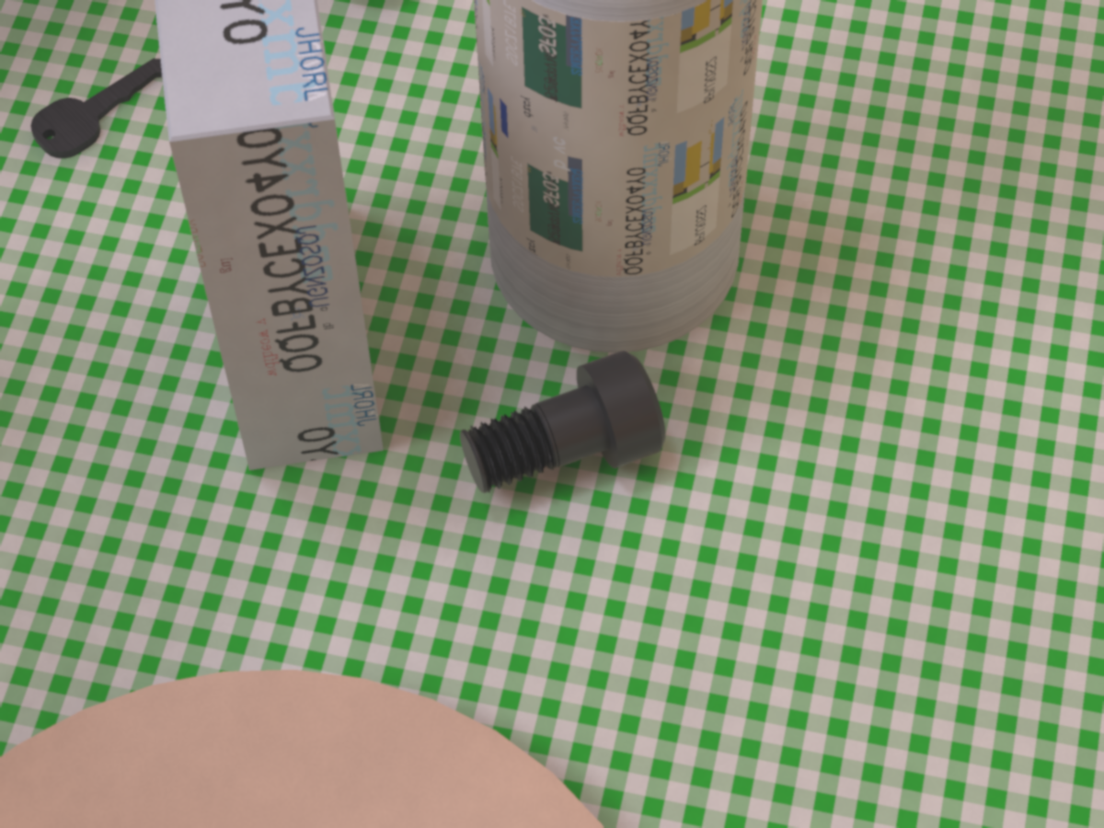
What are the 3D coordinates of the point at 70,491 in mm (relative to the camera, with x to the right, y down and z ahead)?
(-139, 22, 694)

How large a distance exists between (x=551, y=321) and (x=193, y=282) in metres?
0.11

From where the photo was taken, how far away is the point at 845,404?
70.6 cm

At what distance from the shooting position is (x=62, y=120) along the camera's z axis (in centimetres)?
76.0

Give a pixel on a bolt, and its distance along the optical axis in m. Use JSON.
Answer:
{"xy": [571, 426], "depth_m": 0.675}

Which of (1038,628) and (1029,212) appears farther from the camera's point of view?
(1029,212)

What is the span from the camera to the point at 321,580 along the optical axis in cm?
67.8

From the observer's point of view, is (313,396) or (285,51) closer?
(285,51)

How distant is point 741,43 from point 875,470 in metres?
0.14

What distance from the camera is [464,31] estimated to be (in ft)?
2.56

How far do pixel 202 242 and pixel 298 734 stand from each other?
0.446ft

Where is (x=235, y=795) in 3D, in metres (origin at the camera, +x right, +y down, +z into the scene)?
(-0.084, 0.101, 0.636)

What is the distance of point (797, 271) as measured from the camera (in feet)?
2.40

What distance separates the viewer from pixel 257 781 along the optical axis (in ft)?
2.09

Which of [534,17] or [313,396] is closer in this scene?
[534,17]

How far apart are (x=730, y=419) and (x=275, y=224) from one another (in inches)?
6.59

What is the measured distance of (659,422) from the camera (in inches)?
26.61

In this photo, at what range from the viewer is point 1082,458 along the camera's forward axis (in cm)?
69.5
